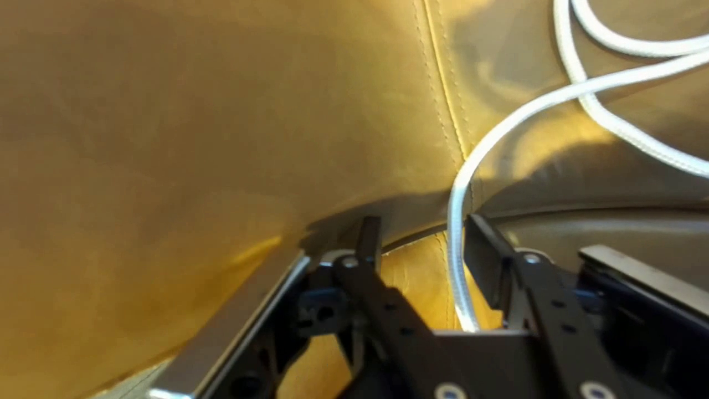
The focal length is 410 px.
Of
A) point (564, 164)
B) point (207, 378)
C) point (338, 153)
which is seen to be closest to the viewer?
point (207, 378)

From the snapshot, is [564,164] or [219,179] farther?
[564,164]

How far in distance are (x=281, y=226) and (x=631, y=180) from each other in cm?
17.0

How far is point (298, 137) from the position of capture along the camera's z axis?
156 millimetres

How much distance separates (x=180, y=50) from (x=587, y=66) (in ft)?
0.57

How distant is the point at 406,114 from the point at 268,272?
0.10m

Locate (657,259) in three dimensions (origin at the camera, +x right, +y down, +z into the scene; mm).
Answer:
(152, 30, 203)

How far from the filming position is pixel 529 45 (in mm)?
193

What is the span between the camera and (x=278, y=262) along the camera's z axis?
12.8cm

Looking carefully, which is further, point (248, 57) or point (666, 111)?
point (666, 111)

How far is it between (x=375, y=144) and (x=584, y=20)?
108 mm

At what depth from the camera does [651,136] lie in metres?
0.19

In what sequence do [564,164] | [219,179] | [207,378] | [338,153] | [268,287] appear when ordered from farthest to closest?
[564,164] > [338,153] > [219,179] > [268,287] > [207,378]

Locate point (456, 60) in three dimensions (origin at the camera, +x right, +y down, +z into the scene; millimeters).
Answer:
(50, -68, 198)

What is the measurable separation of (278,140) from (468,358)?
100 mm

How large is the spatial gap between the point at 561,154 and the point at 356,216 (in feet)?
0.36

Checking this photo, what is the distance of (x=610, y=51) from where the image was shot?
18.4 centimetres

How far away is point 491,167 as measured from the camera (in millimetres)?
208

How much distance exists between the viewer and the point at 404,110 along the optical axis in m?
0.19

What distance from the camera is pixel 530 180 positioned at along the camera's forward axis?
0.687ft

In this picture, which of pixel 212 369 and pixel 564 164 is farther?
pixel 564 164

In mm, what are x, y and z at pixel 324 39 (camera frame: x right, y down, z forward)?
(-12, -64, 163)

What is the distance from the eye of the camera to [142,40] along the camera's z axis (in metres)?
0.12
